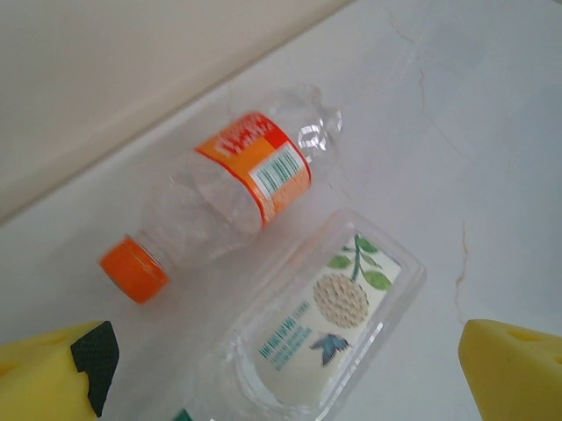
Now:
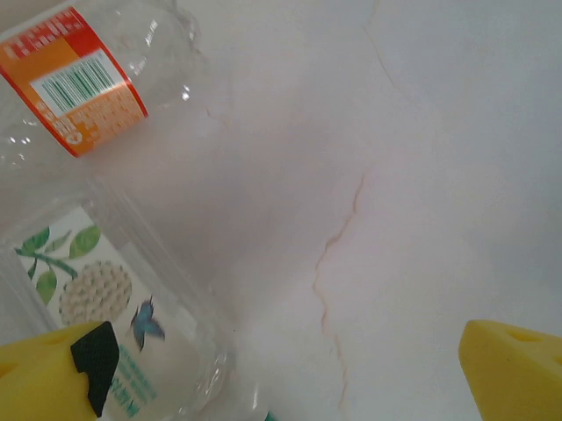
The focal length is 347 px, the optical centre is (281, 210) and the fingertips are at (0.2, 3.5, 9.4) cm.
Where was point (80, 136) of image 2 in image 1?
[273, 213]
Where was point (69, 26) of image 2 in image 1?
[264, 128]
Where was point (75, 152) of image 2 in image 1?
[264, 228]
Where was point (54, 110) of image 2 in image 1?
[264, 193]
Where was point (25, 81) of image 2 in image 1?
[245, 172]
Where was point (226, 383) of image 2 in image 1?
out of view
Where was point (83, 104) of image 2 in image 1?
[282, 187]
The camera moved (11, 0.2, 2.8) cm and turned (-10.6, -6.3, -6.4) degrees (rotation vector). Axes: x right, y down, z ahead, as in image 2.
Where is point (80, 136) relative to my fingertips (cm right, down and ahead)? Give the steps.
Same point in image 1: (273, 213)
Lens distortion: small
With the camera's turn undone = (273, 213) rotated by (10.6, 6.3, 6.4) degrees = (315, 149)
Parallax in x = 315 - 80 = 235 px
Pixels from centre = 315 - 281 = 34 px
Depth = (focal length · move right - pixels from centre · move ahead) / parallax = (347 · 11 - 34 · 2.8) / 235 = (3817 - 95.2) / 235 = 3721.8 / 235 = 15.8 cm
Right of the camera ≈ -9.3 cm
Down from the camera ≈ -3.4 cm
Offset = (right, down, depth) - fingertips = (-9.3, -3.4, 15.8) - (0.2, 3.5, 9.4) = (-9.5, -6.9, 6.4) cm
Between the fingers? no
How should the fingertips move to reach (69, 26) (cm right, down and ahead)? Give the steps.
Same point in image 1: (264, 128)
Lens distortion: small
With the camera's turn undone = (264, 128) rotated by (10.6, 6.3, 6.4) degrees = (316, 57)
Parallax in x = 316 - 69 = 247 px
Pixels from centre = 316 - 281 = 35 px
Depth = (focal length · move right - pixels from centre · move ahead) / parallax = (347 · 11 - 35 · 2.8) / 247 = (3817 - 98) / 247 = 3719 / 247 = 15.1 cm
Right of the camera ≈ -9.4 cm
Down from the camera ≈ -8.1 cm
Offset = (right, down, depth) - fingertips = (-9.4, -8.1, 15.1) - (0.2, 3.5, 9.4) = (-9.6, -11.6, 5.7) cm
Between the fingers? no
